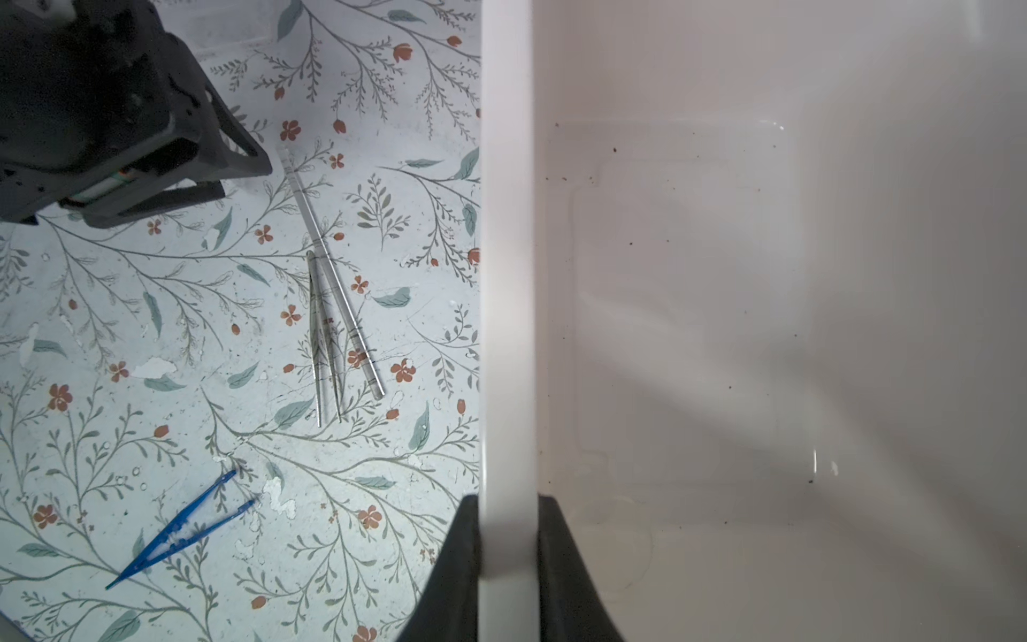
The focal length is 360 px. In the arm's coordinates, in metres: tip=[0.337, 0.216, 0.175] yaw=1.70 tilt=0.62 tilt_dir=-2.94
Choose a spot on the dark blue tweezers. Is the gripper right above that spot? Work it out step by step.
Dark blue tweezers: at (140, 563)
Where the gripper would land: (506, 516)
Offset right in the image: about -0.261 m
Offset up in the image: about -0.088 m
Image right, in the arm's axes = (cos(yaw), sin(yaw)) = (cos(1.70), sin(1.70)) = (-0.129, 0.992)
Image up, in the arm's axes = (-sin(yaw), cos(yaw)) = (-0.992, -0.129)
Move = offset right * image right + offset up * image up = -0.261 * (-0.129, 0.992) + (-0.088) * (-0.992, -0.129) = (0.121, -0.248) m
New position = tip + move = (0.337, 0.216) + (0.121, -0.248) = (0.458, -0.032) m
Distance to move = sqrt(0.121^2 + (-0.248)^2) = 0.276 m
Lined up (within 0.02 m)? 0.276 >= 0.02, so no
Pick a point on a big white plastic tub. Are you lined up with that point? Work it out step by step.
Big white plastic tub: at (754, 250)
Where the gripper would land: (506, 516)
Offset right in the image: about 0.169 m
Offset up in the image: about 0.114 m
Image right, in the arm's axes = (cos(yaw), sin(yaw)) = (cos(1.70), sin(1.70)) = (-0.129, 0.992)
Image up, in the arm's axes = (-sin(yaw), cos(yaw)) = (-0.992, -0.129)
Move = offset right * image right + offset up * image up = 0.169 * (-0.129, 0.992) + 0.114 * (-0.992, -0.129) = (-0.135, 0.153) m
New position = tip + move = (0.337, 0.216) + (-0.135, 0.153) = (0.202, 0.369) m
Distance to move = sqrt((-0.135)^2 + 0.153^2) = 0.204 m
Lined up (within 0.02 m)? 0.204 >= 0.02, so no
